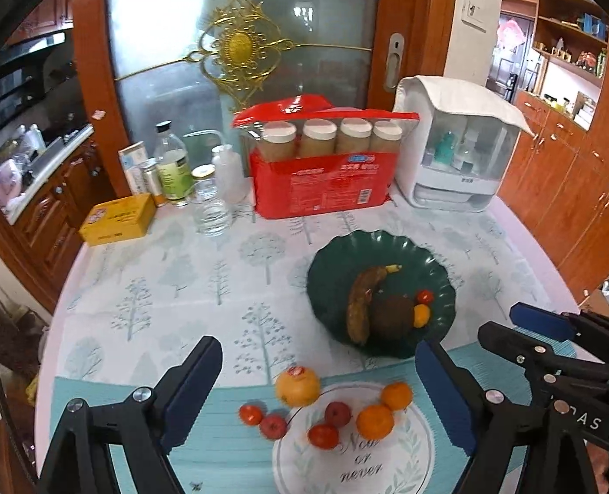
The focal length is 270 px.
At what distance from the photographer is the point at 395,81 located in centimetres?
54.3

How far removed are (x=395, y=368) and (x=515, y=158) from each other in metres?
2.228

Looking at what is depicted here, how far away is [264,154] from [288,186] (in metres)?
0.079

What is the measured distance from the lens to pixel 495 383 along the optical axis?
293mm

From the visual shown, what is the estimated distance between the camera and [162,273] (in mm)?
439

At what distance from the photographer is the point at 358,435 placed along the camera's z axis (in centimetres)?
26.4

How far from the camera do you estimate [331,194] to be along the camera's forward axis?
0.514 m

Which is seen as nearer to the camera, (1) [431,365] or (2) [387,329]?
(1) [431,365]

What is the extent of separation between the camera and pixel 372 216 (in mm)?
555

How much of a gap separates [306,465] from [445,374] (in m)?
0.271

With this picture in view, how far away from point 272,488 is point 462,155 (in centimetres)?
67.2

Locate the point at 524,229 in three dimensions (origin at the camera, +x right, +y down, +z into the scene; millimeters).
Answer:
(608, -63, 554)

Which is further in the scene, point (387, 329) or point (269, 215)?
point (269, 215)

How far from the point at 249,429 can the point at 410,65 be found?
787 millimetres

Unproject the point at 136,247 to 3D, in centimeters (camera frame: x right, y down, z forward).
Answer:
(-35.5, -0.5, 48.5)

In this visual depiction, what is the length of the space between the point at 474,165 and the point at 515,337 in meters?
0.509

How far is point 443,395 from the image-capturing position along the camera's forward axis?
75mm

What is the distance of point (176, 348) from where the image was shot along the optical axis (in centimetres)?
34.3

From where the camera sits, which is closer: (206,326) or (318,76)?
(206,326)

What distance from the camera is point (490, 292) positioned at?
41.5 centimetres

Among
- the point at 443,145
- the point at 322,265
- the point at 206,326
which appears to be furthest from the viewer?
the point at 443,145

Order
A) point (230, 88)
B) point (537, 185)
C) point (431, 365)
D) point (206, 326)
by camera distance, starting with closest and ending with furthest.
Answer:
1. point (431, 365)
2. point (206, 326)
3. point (230, 88)
4. point (537, 185)

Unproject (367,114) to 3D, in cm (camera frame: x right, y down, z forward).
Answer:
(10.8, -23.5, 41.9)
